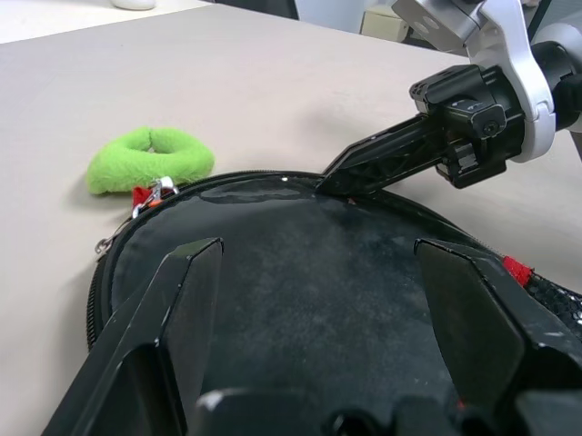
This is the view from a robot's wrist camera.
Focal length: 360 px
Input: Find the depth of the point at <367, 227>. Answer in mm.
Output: 201
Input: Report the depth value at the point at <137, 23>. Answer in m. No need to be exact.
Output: 0.52
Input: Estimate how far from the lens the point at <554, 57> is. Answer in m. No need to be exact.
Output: 0.17
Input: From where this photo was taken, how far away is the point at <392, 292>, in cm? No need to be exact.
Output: 18
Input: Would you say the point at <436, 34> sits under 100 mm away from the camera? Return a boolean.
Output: False
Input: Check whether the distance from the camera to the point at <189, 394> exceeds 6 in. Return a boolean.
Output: False
